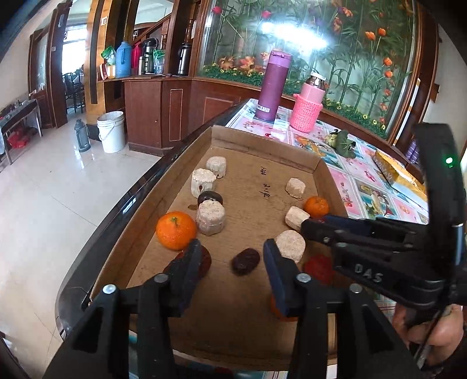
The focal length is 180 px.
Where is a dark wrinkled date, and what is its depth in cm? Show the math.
Position in the image: (245, 261)
Endpoints: (233, 271), (258, 252)
Apparent span = sqrt((258 - 233)^2 + (271 - 252)^2) = 31 px
Actual span ≈ 2.7 cm
Depth = focal length * actual span / apparent span = 180 * 2.7 / 31 = 15.7 cm
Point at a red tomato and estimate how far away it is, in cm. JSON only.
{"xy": [318, 266], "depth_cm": 14.1}
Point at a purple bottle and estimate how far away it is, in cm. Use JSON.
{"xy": [279, 61], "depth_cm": 37.2}
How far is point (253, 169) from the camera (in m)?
0.276
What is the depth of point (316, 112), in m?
0.442
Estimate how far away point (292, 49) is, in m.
0.960
